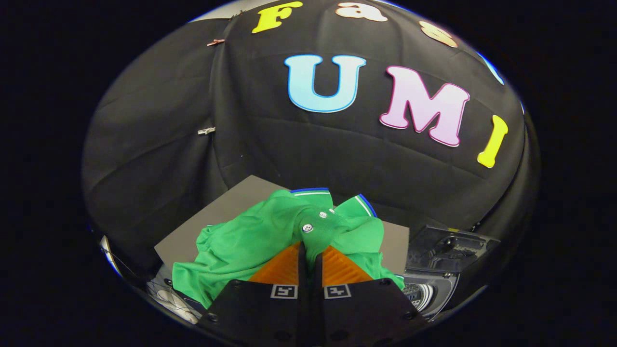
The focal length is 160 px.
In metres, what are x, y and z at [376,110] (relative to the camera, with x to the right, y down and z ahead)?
(0.254, -0.302, 0.527)

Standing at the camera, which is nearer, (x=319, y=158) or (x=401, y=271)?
(x=401, y=271)

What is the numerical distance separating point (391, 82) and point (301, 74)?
367 millimetres

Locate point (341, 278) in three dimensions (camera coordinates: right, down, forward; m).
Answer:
(0.018, 0.075, 0.077)

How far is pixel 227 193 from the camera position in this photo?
298 millimetres

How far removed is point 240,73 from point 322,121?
0.542m

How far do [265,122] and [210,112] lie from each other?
38.5cm

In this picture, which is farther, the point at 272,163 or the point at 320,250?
the point at 272,163

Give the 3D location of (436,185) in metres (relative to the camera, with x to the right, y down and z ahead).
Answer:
(0.620, 0.051, 0.588)

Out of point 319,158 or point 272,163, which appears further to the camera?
point 272,163

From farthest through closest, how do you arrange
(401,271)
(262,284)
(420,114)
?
(420,114) → (401,271) → (262,284)

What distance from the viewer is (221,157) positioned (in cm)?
85.2

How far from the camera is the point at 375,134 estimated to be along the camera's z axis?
0.590m

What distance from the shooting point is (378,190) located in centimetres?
73.7

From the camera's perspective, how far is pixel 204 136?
730 millimetres

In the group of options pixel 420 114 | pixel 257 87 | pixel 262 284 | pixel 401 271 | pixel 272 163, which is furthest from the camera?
pixel 272 163

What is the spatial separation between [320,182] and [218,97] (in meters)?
0.821

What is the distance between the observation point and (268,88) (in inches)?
23.35

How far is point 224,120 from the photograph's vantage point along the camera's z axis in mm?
734

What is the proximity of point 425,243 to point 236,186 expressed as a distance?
1184 millimetres

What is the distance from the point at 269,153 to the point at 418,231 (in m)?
1.091

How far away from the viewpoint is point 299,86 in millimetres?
554

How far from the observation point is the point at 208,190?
0.892 m
